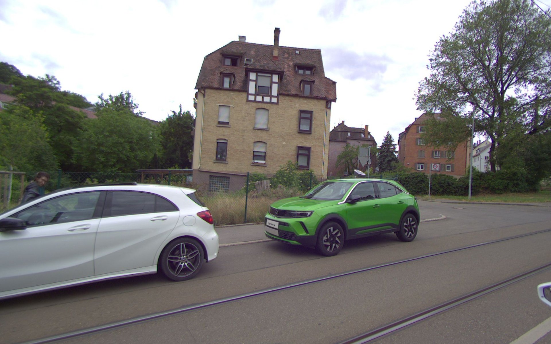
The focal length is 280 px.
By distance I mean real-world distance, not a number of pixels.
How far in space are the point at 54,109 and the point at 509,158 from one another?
53.6 meters

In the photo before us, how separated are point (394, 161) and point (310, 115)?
38.8 meters

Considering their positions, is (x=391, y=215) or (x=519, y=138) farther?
(x=519, y=138)

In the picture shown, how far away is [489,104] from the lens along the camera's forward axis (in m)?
27.1

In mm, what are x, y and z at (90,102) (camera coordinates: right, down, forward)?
(-38828, -14321, 58558)

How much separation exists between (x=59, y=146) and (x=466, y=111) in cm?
5143

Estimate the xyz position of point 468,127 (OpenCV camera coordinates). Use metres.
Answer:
(19.35, -4.51, 28.67)

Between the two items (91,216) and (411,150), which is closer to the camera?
(91,216)

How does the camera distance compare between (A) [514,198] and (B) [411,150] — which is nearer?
(A) [514,198]

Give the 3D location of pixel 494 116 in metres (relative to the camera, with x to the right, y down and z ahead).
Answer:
(20.17, -5.17, 26.23)

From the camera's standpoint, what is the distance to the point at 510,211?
1333cm

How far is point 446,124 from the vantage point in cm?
3090

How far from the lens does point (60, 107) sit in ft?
136

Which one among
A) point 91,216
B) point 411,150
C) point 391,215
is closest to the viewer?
point 91,216

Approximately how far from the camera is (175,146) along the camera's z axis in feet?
192

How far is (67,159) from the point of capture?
156 feet

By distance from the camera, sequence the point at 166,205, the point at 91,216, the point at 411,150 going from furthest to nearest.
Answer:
the point at 411,150 > the point at 166,205 > the point at 91,216

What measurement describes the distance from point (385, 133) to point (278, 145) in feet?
150

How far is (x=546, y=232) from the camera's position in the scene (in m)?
8.03

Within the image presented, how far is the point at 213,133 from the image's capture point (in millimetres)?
25280

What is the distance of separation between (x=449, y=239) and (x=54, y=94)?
4949 centimetres

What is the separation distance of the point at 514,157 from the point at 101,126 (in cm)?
4899

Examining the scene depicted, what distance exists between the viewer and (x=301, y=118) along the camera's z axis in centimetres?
2589
